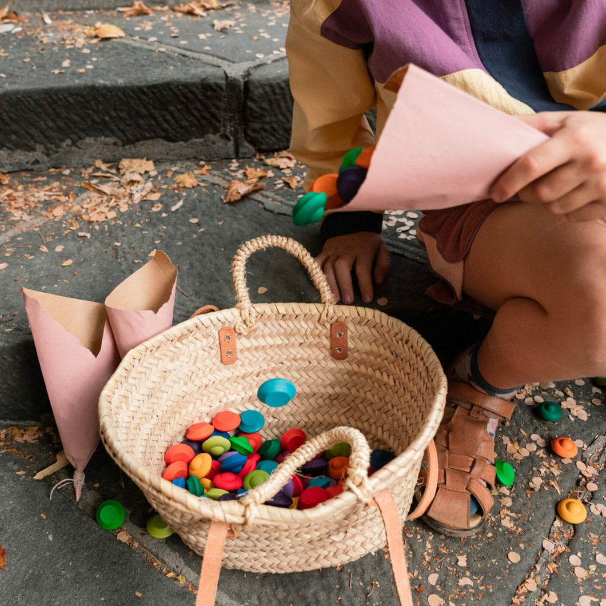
At what distance from the camera does the brown leather sandal at pixel (464, 461) appear?
102.1 cm
Please report the distance between the lens and the pink paper cone at pixel (439, 148).
72.0 cm
Of the purple wooden piece at pixel (350, 182) and the point at (90, 200), which has the smaller depth?
the purple wooden piece at pixel (350, 182)
What's the 3D distance the purple wooden piece at pixel (350, 182) to the brown leather sandal at pixel (464, 461)?
41.8 cm
